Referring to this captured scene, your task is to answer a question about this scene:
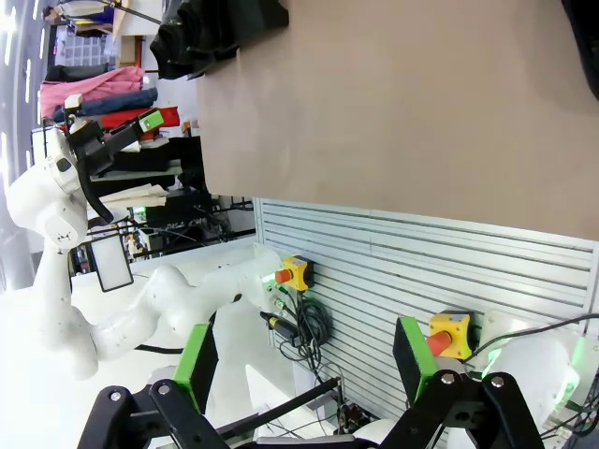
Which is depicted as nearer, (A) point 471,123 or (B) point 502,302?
(A) point 471,123

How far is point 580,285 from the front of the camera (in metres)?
0.386

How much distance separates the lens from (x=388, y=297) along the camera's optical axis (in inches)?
29.11

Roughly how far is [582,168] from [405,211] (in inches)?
10.74

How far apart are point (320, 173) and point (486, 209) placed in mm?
330

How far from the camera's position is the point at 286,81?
0.662 meters

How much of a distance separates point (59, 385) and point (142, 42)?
634.4cm

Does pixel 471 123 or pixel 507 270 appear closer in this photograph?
pixel 471 123

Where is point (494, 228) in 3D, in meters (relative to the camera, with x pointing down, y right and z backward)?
(-0.005, 0.335, -0.509)

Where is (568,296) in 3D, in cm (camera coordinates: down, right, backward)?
(10.2, 42.8, -40.5)

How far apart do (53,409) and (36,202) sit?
2.917ft

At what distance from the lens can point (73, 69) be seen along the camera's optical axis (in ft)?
5.644

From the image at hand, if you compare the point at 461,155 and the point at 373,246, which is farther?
the point at 373,246

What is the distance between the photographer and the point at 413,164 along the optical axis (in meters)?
0.470

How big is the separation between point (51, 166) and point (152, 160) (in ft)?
5.265

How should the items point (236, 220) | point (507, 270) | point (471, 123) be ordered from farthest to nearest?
point (236, 220) → point (507, 270) → point (471, 123)

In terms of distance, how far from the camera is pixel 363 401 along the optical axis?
86.9 centimetres

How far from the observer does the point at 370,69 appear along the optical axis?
1.607 ft

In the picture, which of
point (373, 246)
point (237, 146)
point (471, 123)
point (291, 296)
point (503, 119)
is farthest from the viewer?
point (291, 296)

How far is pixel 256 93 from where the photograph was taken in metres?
0.760

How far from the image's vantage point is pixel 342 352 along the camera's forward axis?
3.005 ft

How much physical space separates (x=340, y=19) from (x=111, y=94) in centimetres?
185.6

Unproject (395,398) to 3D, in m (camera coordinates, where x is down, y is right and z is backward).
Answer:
(0.427, 0.252, -0.769)
